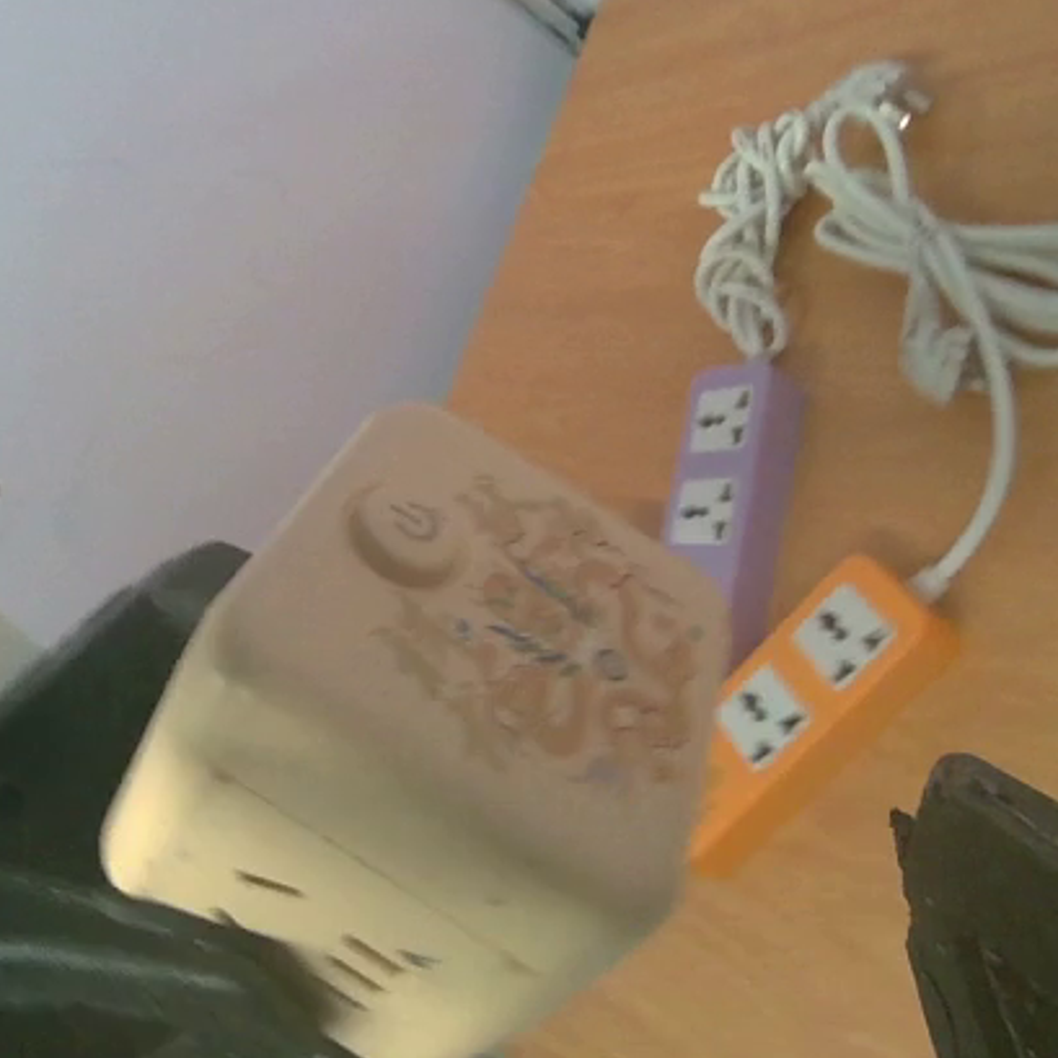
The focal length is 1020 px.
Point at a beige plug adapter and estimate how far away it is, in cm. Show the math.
Pixel: (422, 761)
Edge pixels: (217, 599), (669, 909)
Span in the image = sqrt((669 - 217)^2 + (909 - 599)^2) = 548 px
True span ≈ 5.5 cm
Depth = focal length * true span / span in the image = 1020 * 5.5 / 548 = 10.2 cm
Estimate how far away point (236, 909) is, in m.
0.119
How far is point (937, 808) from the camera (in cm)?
8.9
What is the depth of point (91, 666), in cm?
18.6
